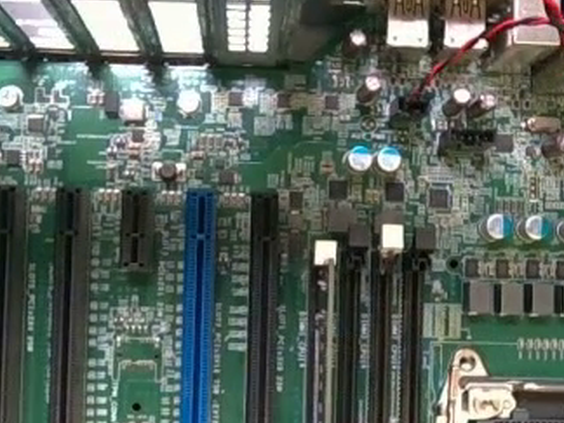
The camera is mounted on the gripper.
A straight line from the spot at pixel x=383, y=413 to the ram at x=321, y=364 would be 2.5 centimeters long.
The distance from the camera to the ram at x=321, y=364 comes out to 22.0 centimeters.
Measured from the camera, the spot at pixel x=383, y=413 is 21.4 centimeters away.
